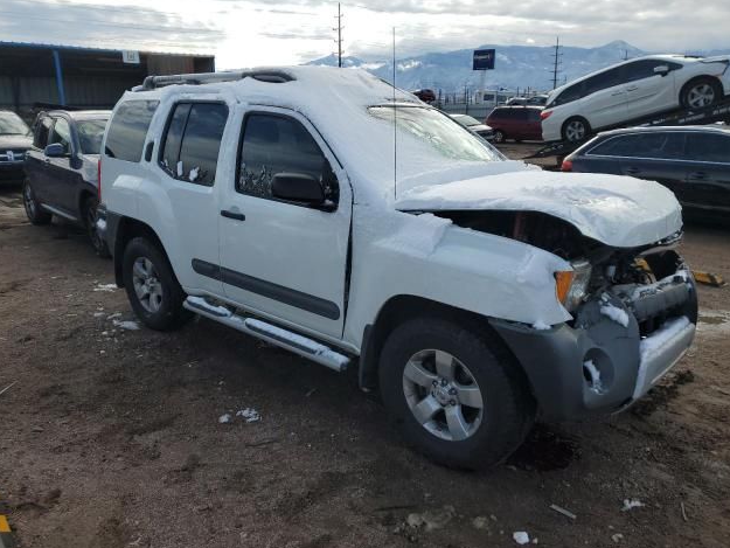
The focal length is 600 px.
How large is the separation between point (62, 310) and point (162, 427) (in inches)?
110

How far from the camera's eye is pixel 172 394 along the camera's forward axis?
13.4ft

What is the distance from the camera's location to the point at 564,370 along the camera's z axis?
102 inches

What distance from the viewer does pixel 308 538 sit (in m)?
2.68

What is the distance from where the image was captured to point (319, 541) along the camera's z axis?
8.70 ft

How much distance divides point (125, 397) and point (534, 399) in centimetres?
271

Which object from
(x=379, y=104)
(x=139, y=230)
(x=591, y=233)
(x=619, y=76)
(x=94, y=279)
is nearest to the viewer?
(x=591, y=233)

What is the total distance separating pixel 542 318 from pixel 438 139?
1.82 m

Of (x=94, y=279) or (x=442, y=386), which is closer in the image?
(x=442, y=386)

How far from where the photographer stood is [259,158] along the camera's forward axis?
12.5 ft

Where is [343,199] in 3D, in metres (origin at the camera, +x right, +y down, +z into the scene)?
(-0.12, -0.41, 3.27)

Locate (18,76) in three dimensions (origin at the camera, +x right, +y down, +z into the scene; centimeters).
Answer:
(-2085, -1186, 3586)

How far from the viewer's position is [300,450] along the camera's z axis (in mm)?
3377

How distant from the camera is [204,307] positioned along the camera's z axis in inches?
171

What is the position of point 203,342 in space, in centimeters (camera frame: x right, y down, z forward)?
(-133, 57, 491)

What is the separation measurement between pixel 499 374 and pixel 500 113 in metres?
24.8

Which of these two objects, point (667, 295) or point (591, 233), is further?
point (667, 295)

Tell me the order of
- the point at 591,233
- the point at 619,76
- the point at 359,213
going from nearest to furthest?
the point at 591,233 < the point at 359,213 < the point at 619,76

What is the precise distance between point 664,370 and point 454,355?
113 centimetres

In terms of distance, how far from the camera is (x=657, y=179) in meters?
8.64

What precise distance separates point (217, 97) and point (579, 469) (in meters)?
3.27

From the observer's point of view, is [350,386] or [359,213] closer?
[359,213]

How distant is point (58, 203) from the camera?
27.4 ft
